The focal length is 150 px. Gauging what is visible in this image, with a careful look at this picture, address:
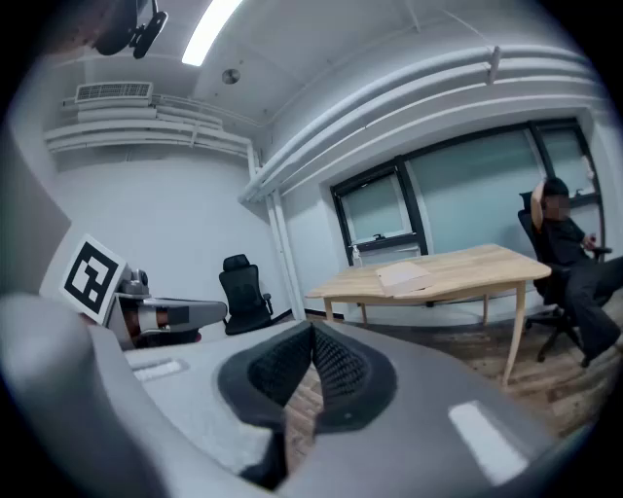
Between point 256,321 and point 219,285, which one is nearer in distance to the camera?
point 256,321

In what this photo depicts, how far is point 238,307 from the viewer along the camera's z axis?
1662 mm

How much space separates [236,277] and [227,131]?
224.7cm

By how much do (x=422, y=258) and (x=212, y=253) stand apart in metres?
2.299

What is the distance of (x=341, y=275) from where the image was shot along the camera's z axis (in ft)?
4.303

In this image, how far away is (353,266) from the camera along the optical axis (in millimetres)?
1525

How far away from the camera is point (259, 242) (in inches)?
88.20

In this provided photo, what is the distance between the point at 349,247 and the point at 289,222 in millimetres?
970

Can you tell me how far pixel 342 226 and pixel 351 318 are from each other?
122.3 cm

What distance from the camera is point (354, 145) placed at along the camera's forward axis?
1346 millimetres

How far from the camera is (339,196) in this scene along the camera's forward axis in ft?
6.245

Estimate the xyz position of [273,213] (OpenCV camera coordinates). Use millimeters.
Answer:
(-562, -510, 2083)

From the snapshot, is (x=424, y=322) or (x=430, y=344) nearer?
(x=430, y=344)

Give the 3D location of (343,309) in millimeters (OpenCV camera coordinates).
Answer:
(425, 829, 1870)

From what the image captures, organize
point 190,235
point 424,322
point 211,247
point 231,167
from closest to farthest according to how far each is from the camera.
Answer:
point 424,322 → point 190,235 → point 211,247 → point 231,167

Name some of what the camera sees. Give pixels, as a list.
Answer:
- seated person (569, 262)

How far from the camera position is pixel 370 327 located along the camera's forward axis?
149.4 centimetres

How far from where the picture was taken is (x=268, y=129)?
206.3cm
